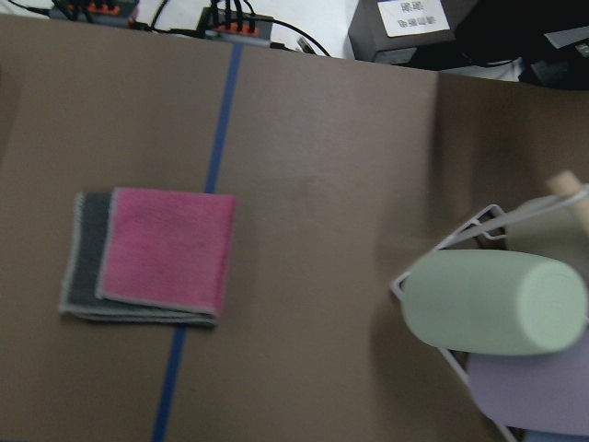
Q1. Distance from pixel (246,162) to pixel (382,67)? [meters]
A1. 0.182 m

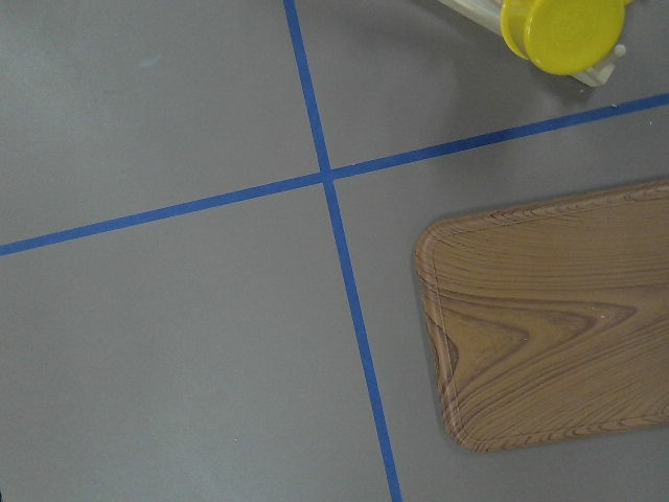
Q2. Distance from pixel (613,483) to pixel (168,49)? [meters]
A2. 0.589 m

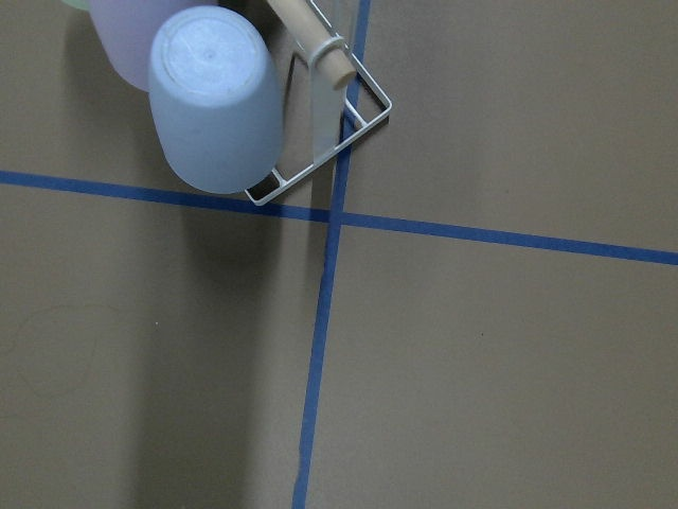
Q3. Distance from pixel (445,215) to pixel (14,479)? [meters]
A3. 0.384 m

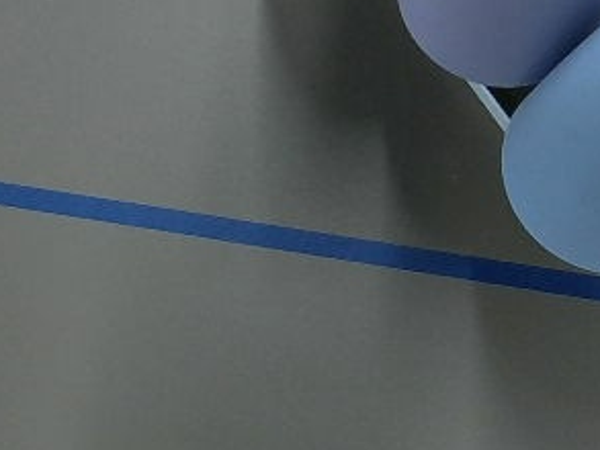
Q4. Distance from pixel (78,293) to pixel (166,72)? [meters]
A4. 0.104 m

